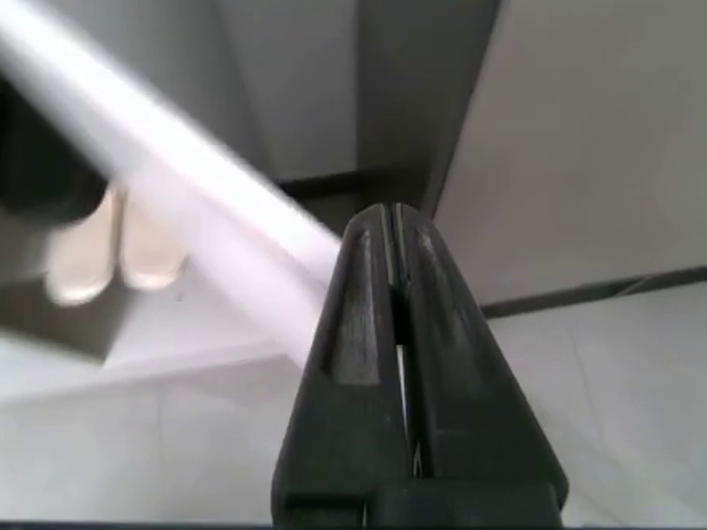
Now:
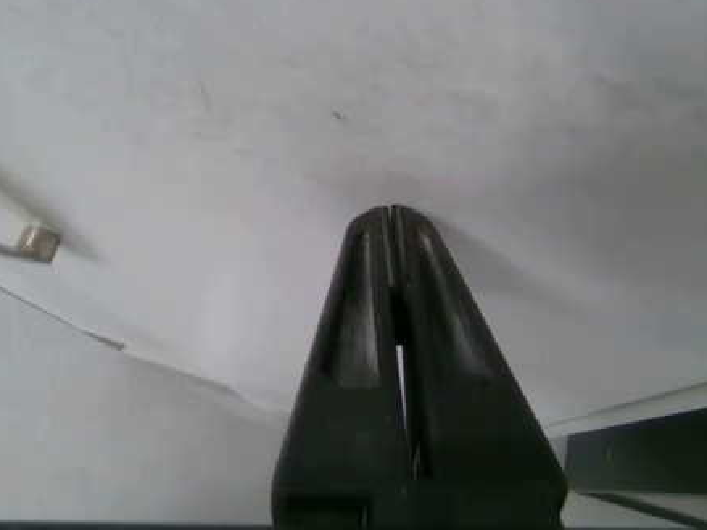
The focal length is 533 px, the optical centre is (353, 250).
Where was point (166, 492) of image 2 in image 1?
[70, 499]
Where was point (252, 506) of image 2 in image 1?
[147, 476]
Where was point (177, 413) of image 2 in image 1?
[54, 433]
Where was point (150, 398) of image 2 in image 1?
[24, 432]
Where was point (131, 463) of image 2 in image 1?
[29, 492]
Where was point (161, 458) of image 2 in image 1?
[54, 475]
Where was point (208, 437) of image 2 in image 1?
[89, 440]
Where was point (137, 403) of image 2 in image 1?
[14, 442]
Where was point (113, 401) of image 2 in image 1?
out of view
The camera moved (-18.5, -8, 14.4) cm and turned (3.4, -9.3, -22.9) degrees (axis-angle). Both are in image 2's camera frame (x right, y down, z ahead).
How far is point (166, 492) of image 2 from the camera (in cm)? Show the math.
Same point in image 1: (70, 499)
Lens distortion: small
Without the rotation = (70, 499) rotated by (-3.4, 9.3, 22.9) degrees = (92, 408)
Shift in y = 408 - 492 = -84 px
Pixels from centre = 408 - 250 = 158 px
Depth = (focal length * move down - pixels from centre * move ahead) / shift = (533 * (-8) - 158 * 14.4) / (-84) = (-4264 - 2275.2) / (-84) = -6539.2 / (-84) = 77.8 cm
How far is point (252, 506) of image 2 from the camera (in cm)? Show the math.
Same point in image 1: (147, 476)
Lens distortion: small
Without the rotation = (147, 476) rotated by (-3.4, 9.3, 22.9) degrees = (162, 420)
Shift in x = 162 - 252 = -90 px
Pixels from centre = 162 - 353 = -191 px
Depth = (focal length * move right - pixels from centre * move ahead) / shift = (533 * (-18.5) - (-191) * 14.4) / (-90) = (-9860.5 - (-2750.4)) / (-90) = -7110.1 / (-90) = 79.0 cm
